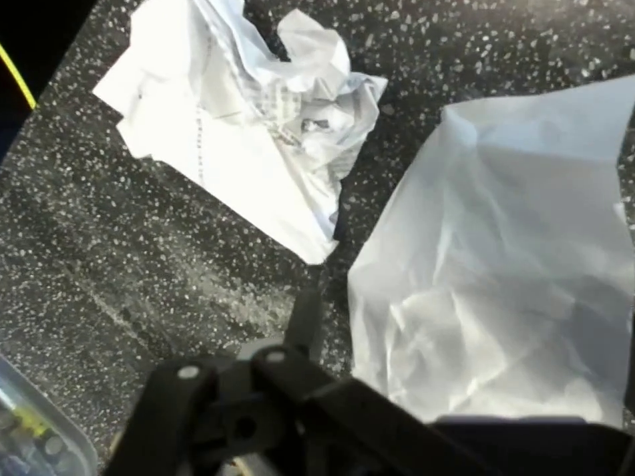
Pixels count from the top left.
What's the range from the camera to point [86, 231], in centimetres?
Somewhere near 27.2 cm.
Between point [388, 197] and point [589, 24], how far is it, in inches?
3.8 in or so.
